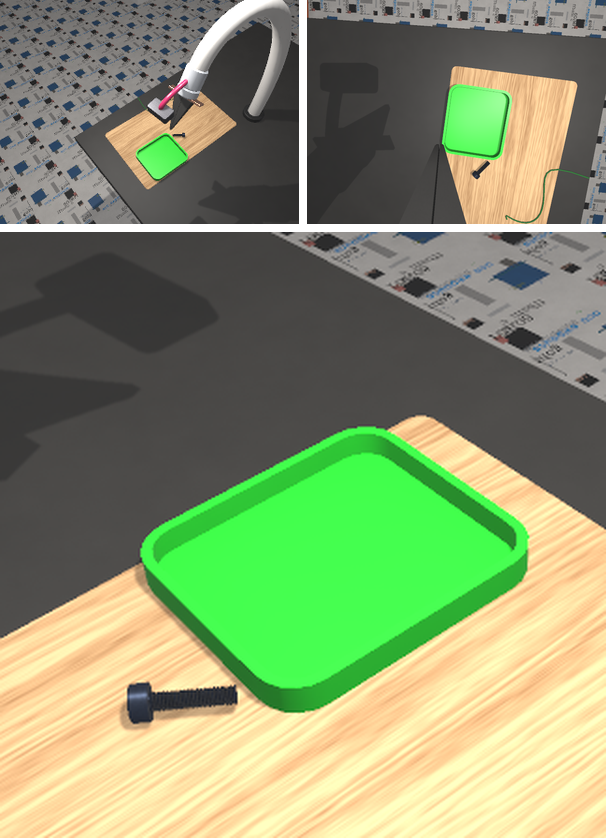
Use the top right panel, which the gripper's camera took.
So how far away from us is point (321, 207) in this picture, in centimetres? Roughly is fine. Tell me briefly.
Point (321, 207) sits about 43cm away.

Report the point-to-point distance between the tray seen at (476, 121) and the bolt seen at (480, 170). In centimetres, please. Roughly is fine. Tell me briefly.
That's roughly 12cm.

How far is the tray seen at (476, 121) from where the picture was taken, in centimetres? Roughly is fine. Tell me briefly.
Estimated at 38cm.

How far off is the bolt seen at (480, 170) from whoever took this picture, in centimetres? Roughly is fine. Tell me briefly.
Close to 38cm.

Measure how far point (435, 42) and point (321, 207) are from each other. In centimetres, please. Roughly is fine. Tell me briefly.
approx 54cm

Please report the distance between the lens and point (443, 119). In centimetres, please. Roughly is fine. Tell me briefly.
39cm, roughly.

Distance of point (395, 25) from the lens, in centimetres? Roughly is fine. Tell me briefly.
I'd say 37cm.

